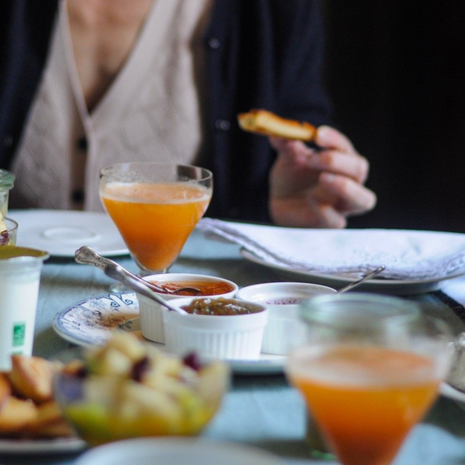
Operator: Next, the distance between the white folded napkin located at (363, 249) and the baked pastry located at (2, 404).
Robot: My estimate is 21.4 in.
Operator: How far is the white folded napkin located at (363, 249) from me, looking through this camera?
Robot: It's about 52.0 in away.
